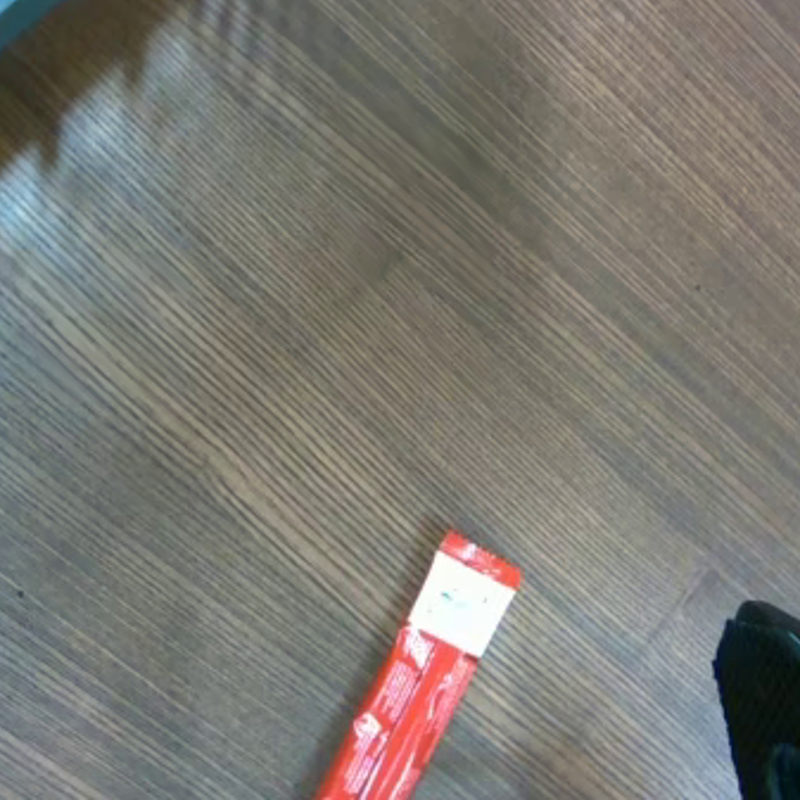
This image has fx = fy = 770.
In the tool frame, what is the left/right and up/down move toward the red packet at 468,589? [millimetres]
44 mm right / 106 mm down
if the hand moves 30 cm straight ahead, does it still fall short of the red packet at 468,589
No
